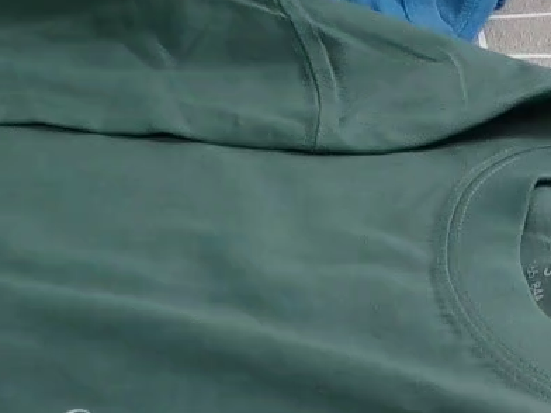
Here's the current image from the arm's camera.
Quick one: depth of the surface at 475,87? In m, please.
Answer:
It's roughly 0.471 metres from the lens.
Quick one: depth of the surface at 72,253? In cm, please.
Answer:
The camera is 41.9 centimetres from the surface at 72,253.
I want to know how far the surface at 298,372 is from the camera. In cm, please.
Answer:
36.1 centimetres.
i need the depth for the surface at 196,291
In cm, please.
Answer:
39.9 centimetres from the camera.
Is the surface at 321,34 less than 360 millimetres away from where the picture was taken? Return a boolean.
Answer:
False
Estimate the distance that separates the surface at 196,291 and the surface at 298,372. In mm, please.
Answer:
Somewhere around 53 millimetres.
